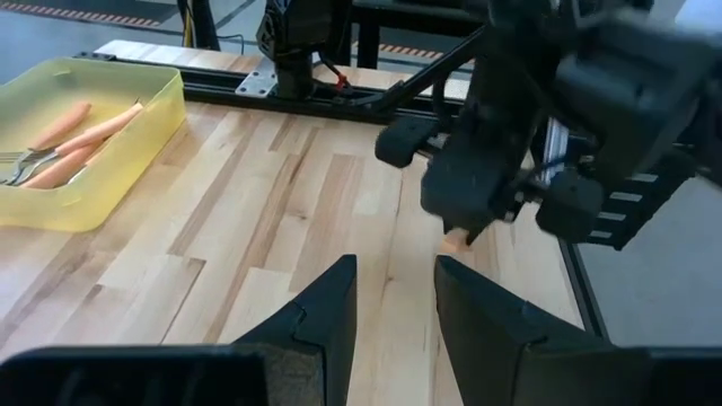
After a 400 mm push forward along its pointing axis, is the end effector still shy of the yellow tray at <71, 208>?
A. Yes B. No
B.
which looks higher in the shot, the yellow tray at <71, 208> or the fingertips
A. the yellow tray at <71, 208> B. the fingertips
A.
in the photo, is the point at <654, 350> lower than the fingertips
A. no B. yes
B.
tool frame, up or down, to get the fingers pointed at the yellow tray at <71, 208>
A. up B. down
B.
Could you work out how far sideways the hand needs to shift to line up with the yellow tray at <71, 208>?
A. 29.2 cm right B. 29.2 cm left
B.
